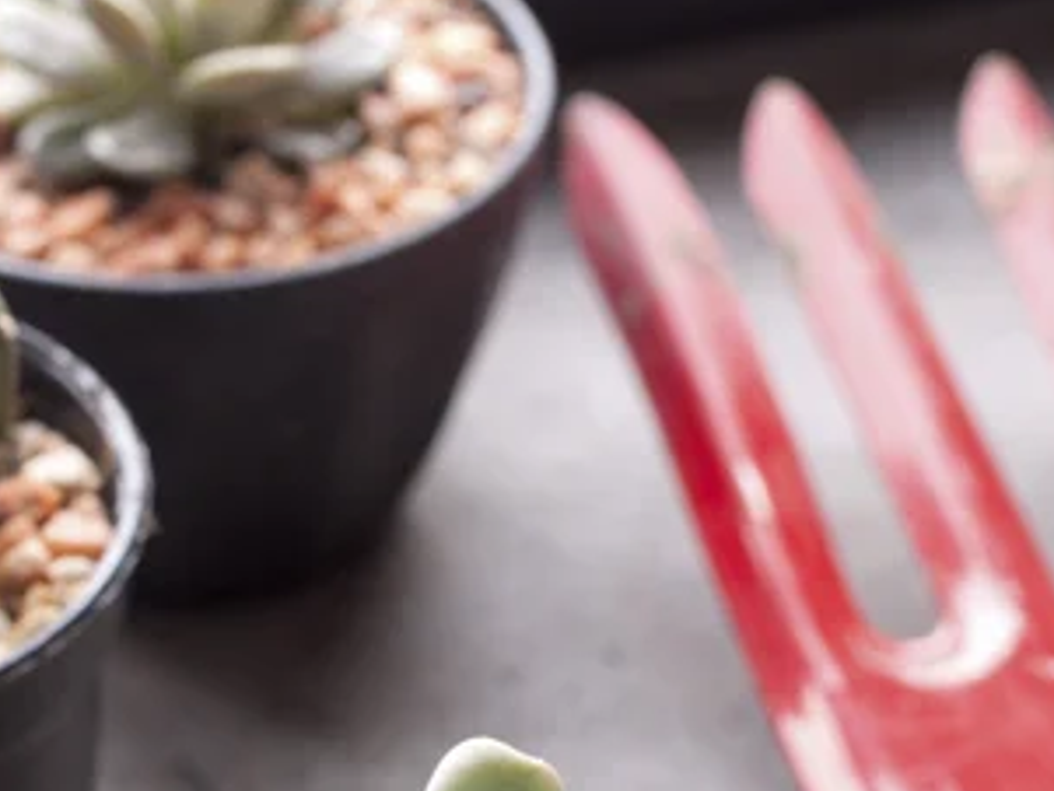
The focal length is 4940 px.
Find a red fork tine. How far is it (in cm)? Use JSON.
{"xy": [712, 397], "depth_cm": 59.9}
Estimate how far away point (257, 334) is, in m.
0.567
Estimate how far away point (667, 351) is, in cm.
60.6
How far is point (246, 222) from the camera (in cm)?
57.9
